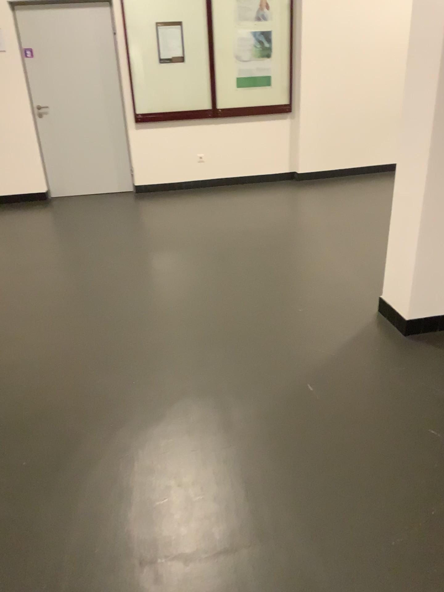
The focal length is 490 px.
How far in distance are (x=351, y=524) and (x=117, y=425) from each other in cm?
102

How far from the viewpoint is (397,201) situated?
2.49 m

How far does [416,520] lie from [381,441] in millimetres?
365

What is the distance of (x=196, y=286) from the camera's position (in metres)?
3.33

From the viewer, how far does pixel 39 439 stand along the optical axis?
2029mm

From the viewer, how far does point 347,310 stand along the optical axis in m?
2.92

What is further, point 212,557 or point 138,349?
point 138,349

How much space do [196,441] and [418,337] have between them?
53.2 inches

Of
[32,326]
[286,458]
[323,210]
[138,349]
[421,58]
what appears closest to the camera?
[286,458]

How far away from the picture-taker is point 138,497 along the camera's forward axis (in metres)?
1.73

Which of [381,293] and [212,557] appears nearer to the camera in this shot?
[212,557]

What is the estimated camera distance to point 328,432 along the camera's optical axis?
1.98 m

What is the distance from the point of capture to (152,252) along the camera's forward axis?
402 cm

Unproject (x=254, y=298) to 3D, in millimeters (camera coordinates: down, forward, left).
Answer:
(56, 3121, -214)

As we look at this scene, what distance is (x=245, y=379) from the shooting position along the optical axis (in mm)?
2346

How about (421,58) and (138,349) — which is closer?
(421,58)

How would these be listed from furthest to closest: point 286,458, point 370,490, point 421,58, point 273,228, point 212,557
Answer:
point 273,228 > point 421,58 > point 286,458 > point 370,490 > point 212,557

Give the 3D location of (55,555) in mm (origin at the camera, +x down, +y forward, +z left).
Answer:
(836, 1532, 521)

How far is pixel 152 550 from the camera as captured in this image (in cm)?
153

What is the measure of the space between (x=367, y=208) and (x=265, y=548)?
3.94m

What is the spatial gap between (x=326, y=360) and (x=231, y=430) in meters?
0.68

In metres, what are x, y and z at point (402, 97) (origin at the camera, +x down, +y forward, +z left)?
(-0.92, 2.32, -0.87)

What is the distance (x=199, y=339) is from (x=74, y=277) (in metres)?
1.37
